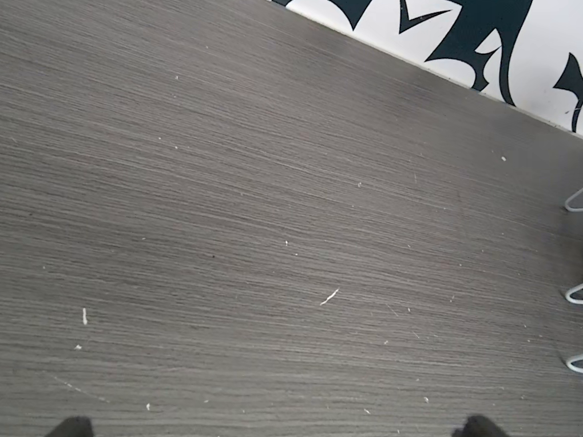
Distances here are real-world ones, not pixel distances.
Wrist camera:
[INFO] the spot at [382, 31]–the spot at [287, 309] distance: 41.1 centimeters.
[INFO] far object the spot at [287, 309] vs the spot at [55, 242]: The spot at [287, 309].
[INFO] the spot at [476, 94] depth estimate: 58.2 centimeters.
[INFO] the spot at [230, 349] vs the spot at [382, 31] nearer camera: The spot at [230, 349].
[INFO] viewer distance to the spot at [372, 392]: 30.8 centimeters.
